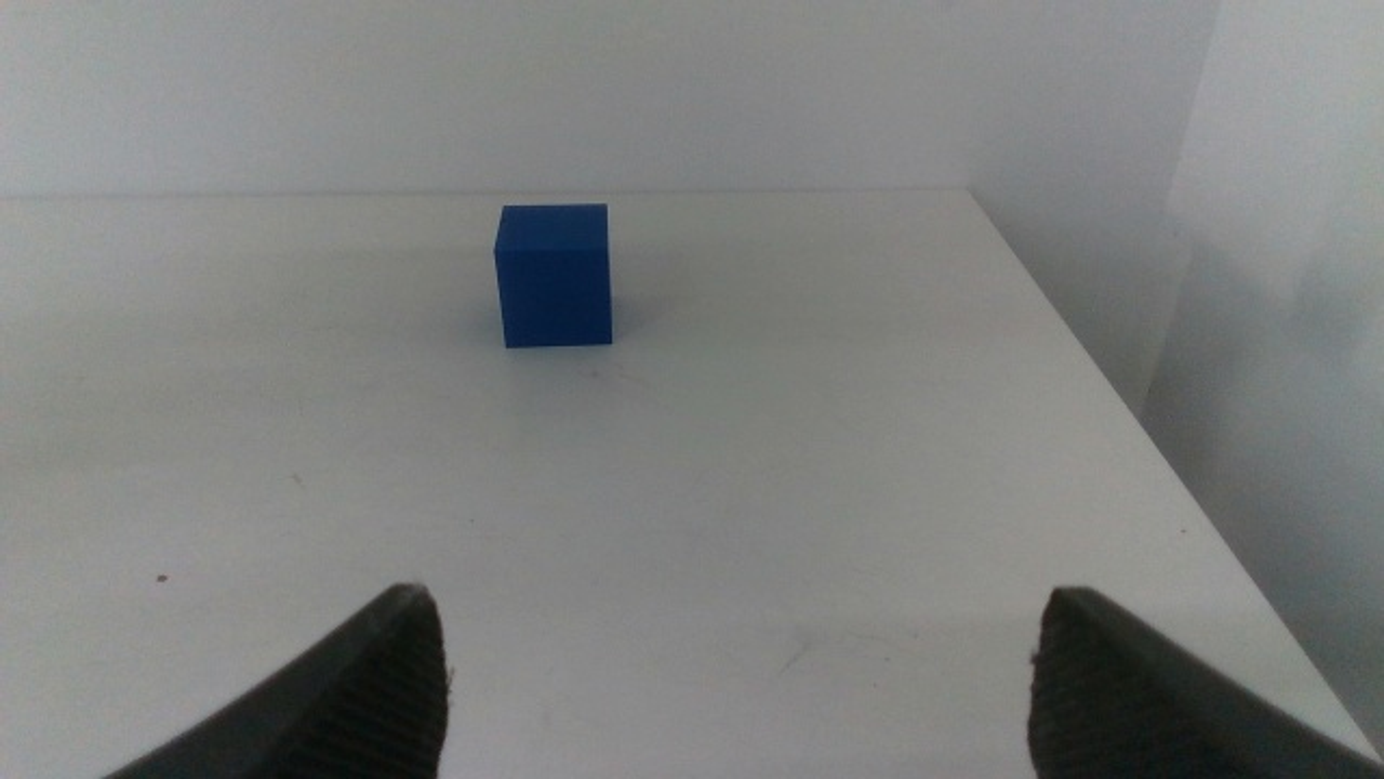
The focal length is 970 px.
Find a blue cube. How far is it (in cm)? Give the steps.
Pixel: (556, 275)
Endpoints: (550, 206), (555, 345)
Span in the image = √((555 − 550)² + (345 − 206)²) = 139 px
Actual span ≈ 6.8 cm
Distance from the camera = focal length × actual span / span in the image = 970 × 6.8 / 139 = 47.5 cm
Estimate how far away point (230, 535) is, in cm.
35.6
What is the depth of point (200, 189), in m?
0.634
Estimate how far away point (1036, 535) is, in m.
0.358
